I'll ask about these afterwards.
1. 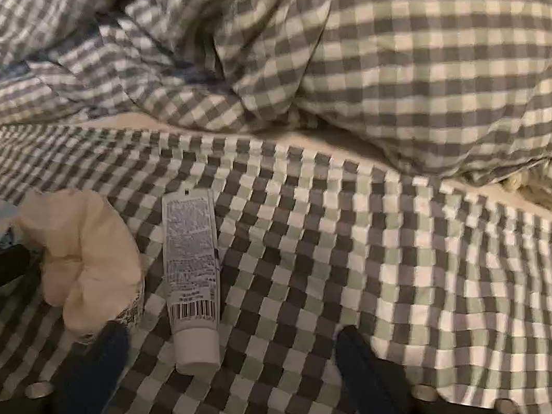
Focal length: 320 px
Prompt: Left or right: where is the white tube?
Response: left

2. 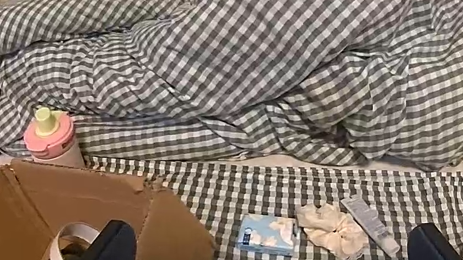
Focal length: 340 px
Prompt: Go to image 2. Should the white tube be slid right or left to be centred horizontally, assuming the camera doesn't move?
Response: left

